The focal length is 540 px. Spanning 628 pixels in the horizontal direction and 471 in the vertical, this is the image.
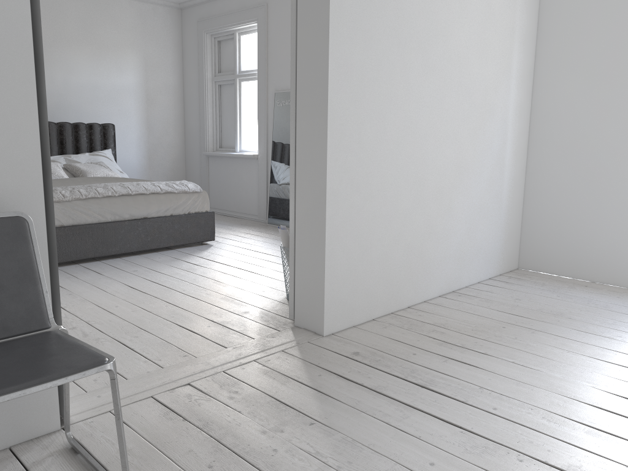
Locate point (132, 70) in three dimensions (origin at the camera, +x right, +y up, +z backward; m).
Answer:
(-2.37, 2.13, -7.08)

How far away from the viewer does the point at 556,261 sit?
4.22m

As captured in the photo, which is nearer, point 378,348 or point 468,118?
point 378,348

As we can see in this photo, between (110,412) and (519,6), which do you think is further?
(519,6)

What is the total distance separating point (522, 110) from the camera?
4.13m

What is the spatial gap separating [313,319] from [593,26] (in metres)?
2.92

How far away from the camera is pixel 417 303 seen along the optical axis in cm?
346

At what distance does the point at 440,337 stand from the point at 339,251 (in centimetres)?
70

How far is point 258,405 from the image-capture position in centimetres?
211

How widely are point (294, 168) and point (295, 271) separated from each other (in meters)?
0.55

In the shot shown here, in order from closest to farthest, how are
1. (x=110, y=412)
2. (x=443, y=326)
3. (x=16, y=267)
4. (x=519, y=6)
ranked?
(x=16, y=267)
(x=110, y=412)
(x=443, y=326)
(x=519, y=6)

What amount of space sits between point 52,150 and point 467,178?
15.1 ft

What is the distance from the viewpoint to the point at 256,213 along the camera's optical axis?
679 centimetres

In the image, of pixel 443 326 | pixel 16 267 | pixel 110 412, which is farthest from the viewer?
pixel 443 326

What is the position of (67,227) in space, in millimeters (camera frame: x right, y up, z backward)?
(-1932, 45, -4258)

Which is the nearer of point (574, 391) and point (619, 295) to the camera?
point (574, 391)

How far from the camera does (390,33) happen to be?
2.92 m

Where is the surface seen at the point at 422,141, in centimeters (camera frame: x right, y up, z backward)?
(65, 55, -326)

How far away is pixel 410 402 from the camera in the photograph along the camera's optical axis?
7.09 ft

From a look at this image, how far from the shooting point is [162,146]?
7523mm

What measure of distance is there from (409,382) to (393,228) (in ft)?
3.50

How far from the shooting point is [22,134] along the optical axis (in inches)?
67.5

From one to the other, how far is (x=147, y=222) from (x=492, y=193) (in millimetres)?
2864
